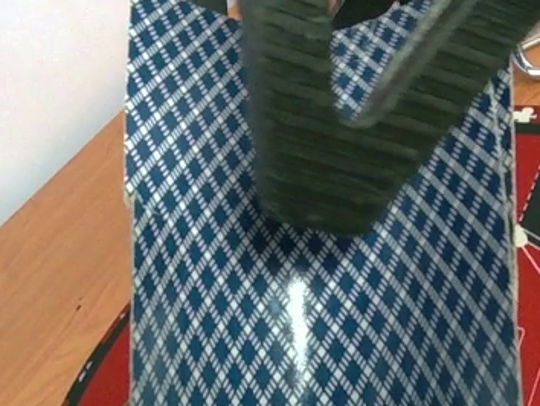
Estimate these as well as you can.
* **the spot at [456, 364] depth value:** 2.6 inches
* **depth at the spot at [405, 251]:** 2.8 inches
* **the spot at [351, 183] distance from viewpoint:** 2.8 inches
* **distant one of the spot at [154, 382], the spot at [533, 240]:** The spot at [533, 240]
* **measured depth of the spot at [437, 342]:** 2.7 inches
